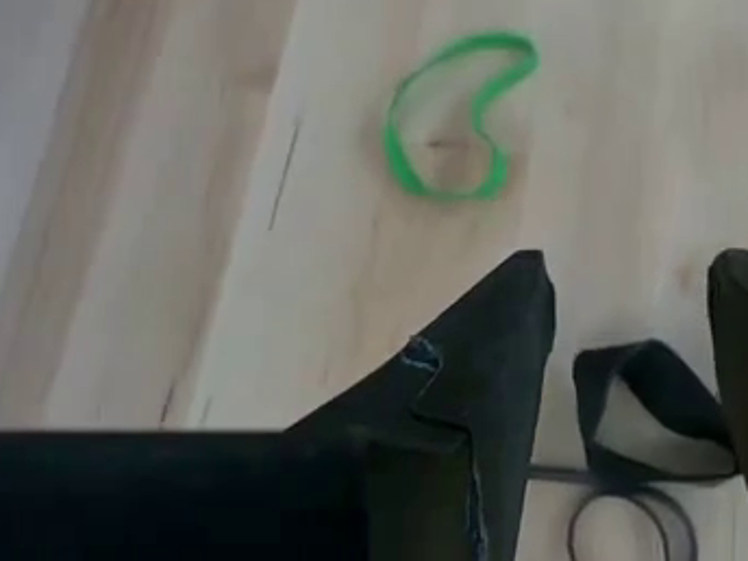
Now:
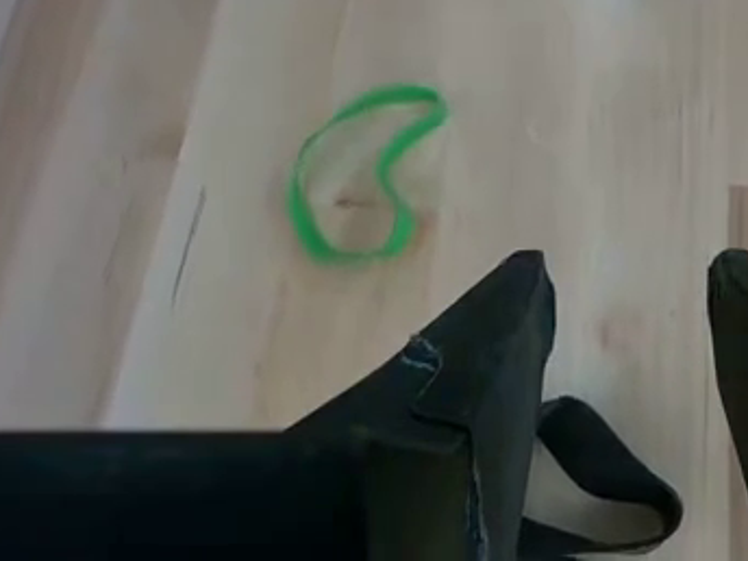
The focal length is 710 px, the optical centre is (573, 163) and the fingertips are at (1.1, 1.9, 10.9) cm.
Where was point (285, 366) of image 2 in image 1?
[381, 293]
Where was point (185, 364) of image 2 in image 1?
[285, 285]
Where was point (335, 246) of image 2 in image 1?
[429, 185]
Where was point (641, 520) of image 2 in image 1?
[713, 455]
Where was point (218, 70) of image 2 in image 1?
[313, 5]
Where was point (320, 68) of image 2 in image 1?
[414, 10]
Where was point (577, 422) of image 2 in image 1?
[658, 363]
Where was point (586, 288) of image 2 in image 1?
[665, 237]
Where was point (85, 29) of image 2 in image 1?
out of view
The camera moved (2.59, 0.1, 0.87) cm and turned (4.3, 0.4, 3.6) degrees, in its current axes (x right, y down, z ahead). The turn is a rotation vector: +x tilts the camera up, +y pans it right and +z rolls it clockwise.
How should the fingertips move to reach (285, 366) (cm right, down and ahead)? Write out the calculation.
Same point in image 1: (381, 293)
Lens distortion: small
Corrected for the turn = (381, 293) rotated by (-4.3, -0.4, -3.6) degrees = (383, 362)
Parallax in x = 383 − 285 = 98 px
Pixels from centre = 383 − 573 = -190 px
Depth = (focal length × move right − pixels from centre × move ahead) ÷ parallax = (710 × 2.59 − (-190) × 0.87) ÷ 98 = (1838.9 − (-165.3)) ÷ 98 = 2004.2 ÷ 98 = 20.5 cm
Right of the camera = (x − centre x) × depth ÷ focal length = (285 − 573) × 20.5 ÷ 710 = -8.3 cm
Down from the camera = (y − centre y) × depth ÷ focal length = (366 − 163) × 20.5 ÷ 710 = 5.9 cm
From the fingertips = (right, down, depth) − fingertips = (-8.3, 5.9, 20.5) − (1.1, 1.9, 10.9) = (-9.4, 4.0, 9.6) cm
Between the fingers? no
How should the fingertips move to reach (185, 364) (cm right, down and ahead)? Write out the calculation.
Same point in image 1: (285, 285)
Lens distortion: small
Corrected for the turn = (285, 285) rotated by (-4.3, -0.4, -3.6) degrees = (284, 360)
Parallax in x = 284 − 185 = 99 px
Pixels from centre = 284 − 573 = -289 px
Depth = (focal length × move right − pixels from centre × move ahead) ÷ parallax = (710 × 2.59 − (-289) × 0.87) ÷ 99 = (1838.9 − (-251.43)) ÷ 99 = 2090.33 ÷ 99 = 21.1 cm
Right of the camera = (x − centre x) × depth ÷ focal length = (185 − 573) × 21.1 ÷ 710 = -11.5 cm
Down from the camera = (y − centre y) × depth ÷ focal length = (364 − 163) × 21.1 ÷ 710 = 6.0 cm
From the fingertips = (right, down, depth) − fingertips = (-11.5, 6.0, 21.1) − (1.1, 1.9, 10.9) = (-12.6, 4.1, 10.2) cm
Between the fingers? no
